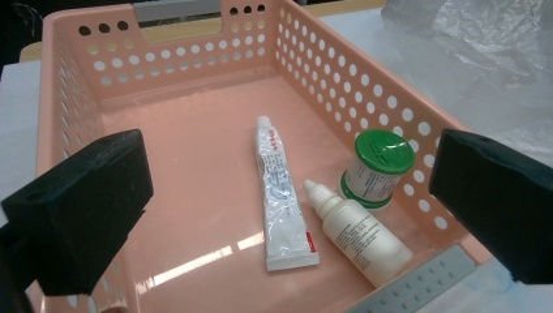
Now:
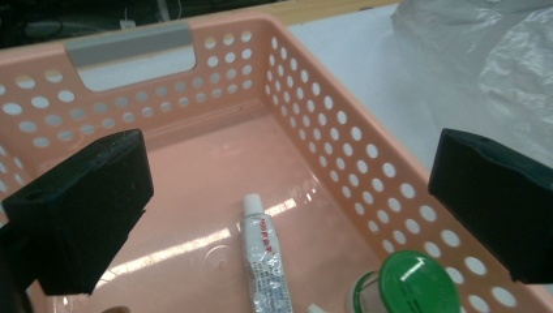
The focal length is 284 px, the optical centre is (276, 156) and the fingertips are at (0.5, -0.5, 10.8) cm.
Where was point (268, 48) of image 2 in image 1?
[277, 19]
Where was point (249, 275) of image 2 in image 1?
[259, 166]
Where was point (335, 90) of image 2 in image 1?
[337, 41]
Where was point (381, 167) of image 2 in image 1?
[371, 90]
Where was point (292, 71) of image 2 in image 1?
[296, 30]
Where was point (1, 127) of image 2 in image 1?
[83, 63]
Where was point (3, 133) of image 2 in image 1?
[83, 68]
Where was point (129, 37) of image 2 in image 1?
[177, 1]
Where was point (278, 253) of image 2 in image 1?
[282, 151]
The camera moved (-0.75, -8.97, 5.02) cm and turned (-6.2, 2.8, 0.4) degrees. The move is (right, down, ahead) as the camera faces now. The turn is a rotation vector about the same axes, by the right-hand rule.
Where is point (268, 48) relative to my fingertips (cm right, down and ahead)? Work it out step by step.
In image 1: (277, 19)
Lens distortion: small
Without the rotation = (277, 19) rotated by (6.2, -2.8, -0.4) degrees = (262, -21)
Parallax in y = -21 - 48 = -69 px
Pixels from centre = -21 - 156 = -177 px
Depth = (focal length · move down - pixels from centre · move ahead) / parallax = (284 · (-8.97) - (-177) · 5.02) / (-69) = (-2547.48 - (-888.54)) / (-69) = -1658.94 / (-69) = 24.0 cm
Right of the camera = (x - centre x) · depth / focal length = (268 - 276) · 24.0 / 284 = -0.7 cm
Down from the camera = (y - centre y) · depth / focal length = (48 - 156) · 24.0 / 284 = -9.1 cm
Offset = (right, down, depth) - fingertips = (-0.7, -9.1, 24.0) - (0.5, -0.5, 10.8) = (-1.2, -8.6, 13.2) cm
Would closing now pinch that exact spot? no
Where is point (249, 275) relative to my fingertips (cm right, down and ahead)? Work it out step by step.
In image 1: (259, 166)
Lens distortion: small
Without the rotation = (259, 166) rotated by (6.2, -2.8, -0.4) degrees = (245, 135)
Parallax in y = 135 - 275 = -140 px
Pixels from centre = 135 - 156 = -21 px
Depth = (focal length · move down - pixels from centre · move ahead) / parallax = (284 · (-8.97) - (-21) · 5.02) / (-140) = (-2547.48 - (-105.42)) / (-140) = -2442.06 / (-140) = 17.4 cm
Right of the camera = (x - centre x) · depth / focal length = (249 - 276) · 17.4 / 284 = -1.7 cm
Down from the camera = (y - centre y) · depth / focal length = (275 - 156) · 17.4 / 284 = 7.3 cm
Offset = (right, down, depth) - fingertips = (-1.7, 7.3, 17.4) - (0.5, -0.5, 10.8) = (-2.2, 7.8, 6.6) cm
Would closing now pinch that exact spot? no
